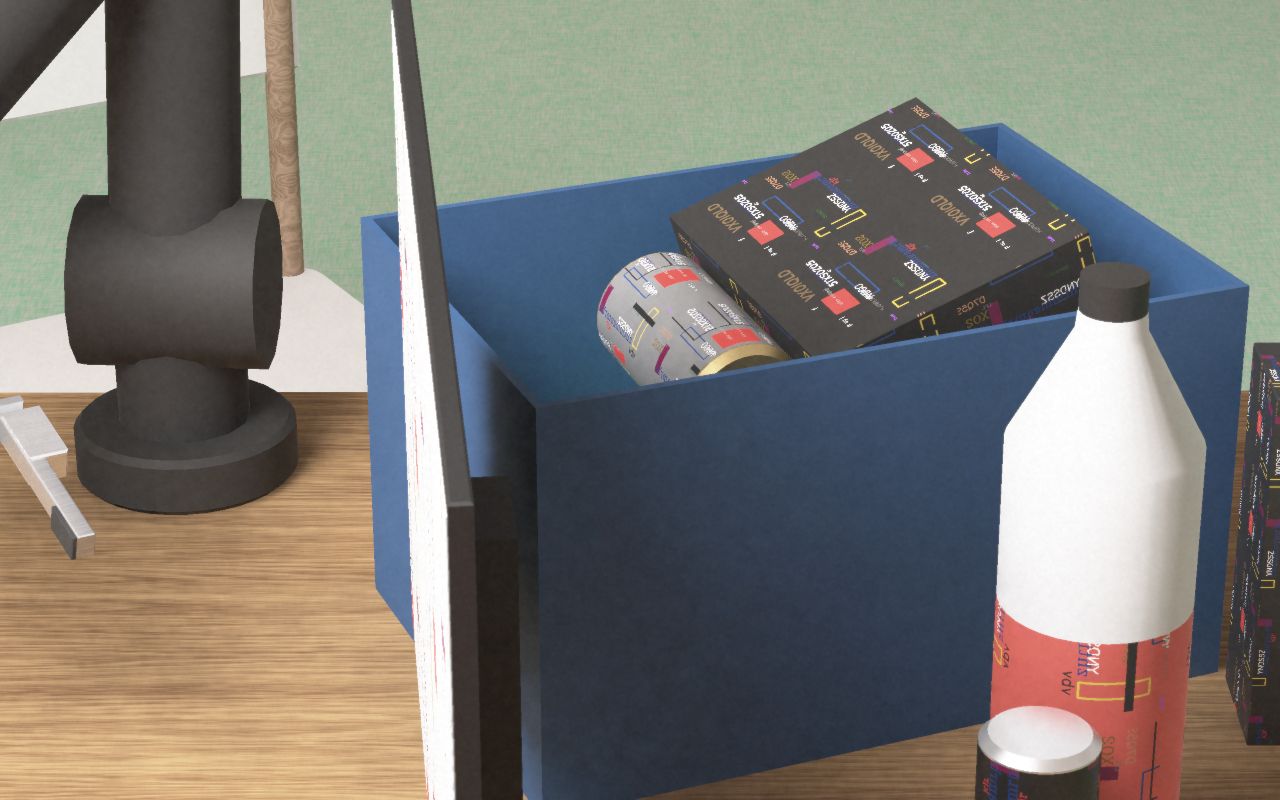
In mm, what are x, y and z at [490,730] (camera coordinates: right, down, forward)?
(-58, 129, 1270)

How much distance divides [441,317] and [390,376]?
607 mm

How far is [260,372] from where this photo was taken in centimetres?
291.8

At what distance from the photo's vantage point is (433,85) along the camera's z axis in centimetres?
503.2

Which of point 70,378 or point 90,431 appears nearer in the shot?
point 90,431

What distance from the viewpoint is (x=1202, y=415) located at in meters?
1.639

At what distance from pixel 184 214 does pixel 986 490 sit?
20.16 inches

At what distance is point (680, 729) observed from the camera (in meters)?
1.589

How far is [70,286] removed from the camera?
1.840 meters

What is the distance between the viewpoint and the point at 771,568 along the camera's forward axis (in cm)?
157.3

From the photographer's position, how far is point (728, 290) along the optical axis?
5.551 ft

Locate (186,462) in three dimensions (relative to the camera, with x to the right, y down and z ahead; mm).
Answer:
(-260, 36, 1865)

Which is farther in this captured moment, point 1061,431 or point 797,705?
point 797,705

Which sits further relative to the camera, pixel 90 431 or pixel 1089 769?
pixel 90 431

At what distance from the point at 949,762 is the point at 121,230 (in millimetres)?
572

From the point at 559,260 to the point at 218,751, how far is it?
1.070 ft

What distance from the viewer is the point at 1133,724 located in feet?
4.716
